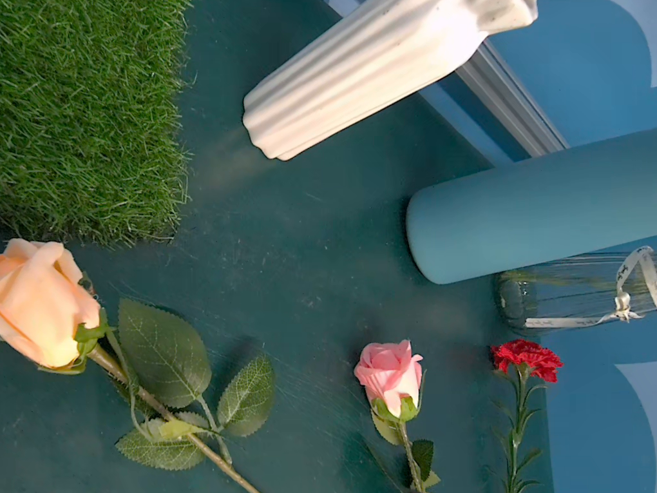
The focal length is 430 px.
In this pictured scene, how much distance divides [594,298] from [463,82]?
0.880 feet

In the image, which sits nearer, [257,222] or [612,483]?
[257,222]

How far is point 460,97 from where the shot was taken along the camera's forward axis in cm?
53.8

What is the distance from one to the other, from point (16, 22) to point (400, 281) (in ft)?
1.20

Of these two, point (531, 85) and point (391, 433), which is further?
point (531, 85)

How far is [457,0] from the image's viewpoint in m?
0.23

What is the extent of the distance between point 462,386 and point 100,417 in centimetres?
40.0

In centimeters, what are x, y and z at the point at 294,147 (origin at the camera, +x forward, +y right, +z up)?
(31.7, -2.8, 6.6)

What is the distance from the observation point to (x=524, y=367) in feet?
1.83

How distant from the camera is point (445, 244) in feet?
1.46

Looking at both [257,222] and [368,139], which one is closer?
[257,222]

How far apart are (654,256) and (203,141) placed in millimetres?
506

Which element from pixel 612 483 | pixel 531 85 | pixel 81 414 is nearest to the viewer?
pixel 81 414

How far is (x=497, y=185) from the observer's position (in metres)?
0.42

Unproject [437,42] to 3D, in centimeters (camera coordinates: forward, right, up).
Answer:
(23.9, 5.1, 9.6)

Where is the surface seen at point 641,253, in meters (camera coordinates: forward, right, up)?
(0.557, 0.326, -0.008)

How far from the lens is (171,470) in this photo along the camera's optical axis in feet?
0.74

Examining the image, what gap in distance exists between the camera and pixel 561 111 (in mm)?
644

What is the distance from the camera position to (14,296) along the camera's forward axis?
0.14 meters

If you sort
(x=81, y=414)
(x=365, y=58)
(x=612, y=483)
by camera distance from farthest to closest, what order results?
(x=612, y=483)
(x=365, y=58)
(x=81, y=414)

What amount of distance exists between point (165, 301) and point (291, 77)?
0.514 feet

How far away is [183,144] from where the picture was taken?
266mm

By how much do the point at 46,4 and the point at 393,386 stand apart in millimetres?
320
